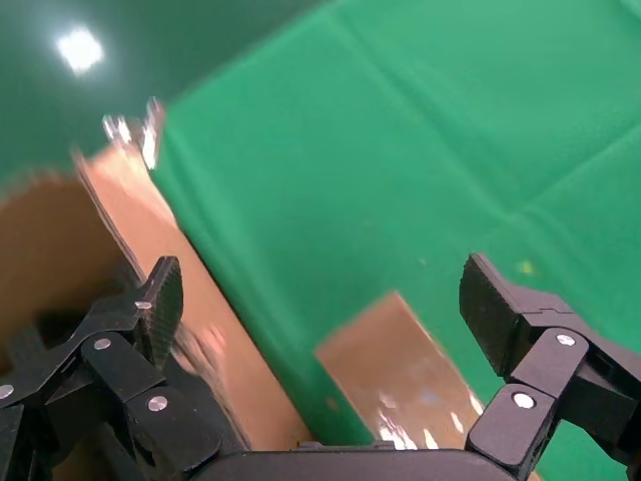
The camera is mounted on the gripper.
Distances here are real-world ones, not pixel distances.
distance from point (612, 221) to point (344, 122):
11.0 inches.
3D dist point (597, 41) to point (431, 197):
9.6 inches.
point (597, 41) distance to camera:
18.6 inches.
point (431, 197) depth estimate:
17.4 inches.
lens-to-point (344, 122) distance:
17.7 inches.
